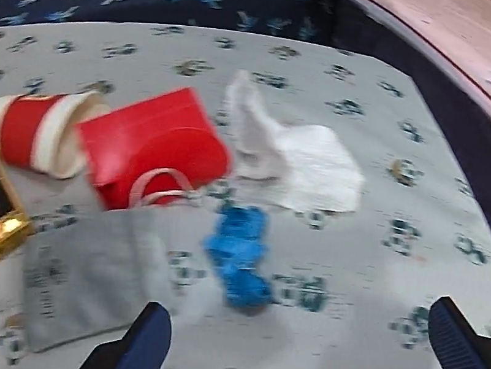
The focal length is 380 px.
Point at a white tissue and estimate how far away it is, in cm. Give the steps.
Pixel: (302, 156)
Opposite edges: (231, 124), (357, 208)
Size in pixels = √((357 − 231)² + (208 − 124)²) = 151 px
Physical size ≈ 11.8 cm
Depth = focal length × physical size / size in pixels = 380 × 11.8 / 151 = 29.7 cm
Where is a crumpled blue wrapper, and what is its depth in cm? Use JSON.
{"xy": [241, 258], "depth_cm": 20.8}
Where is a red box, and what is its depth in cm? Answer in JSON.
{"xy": [155, 153], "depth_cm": 22.6}
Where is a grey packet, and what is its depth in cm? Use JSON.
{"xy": [87, 279], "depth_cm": 18.7}
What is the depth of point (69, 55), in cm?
33.0
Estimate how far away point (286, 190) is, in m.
0.265
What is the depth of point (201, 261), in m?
0.225
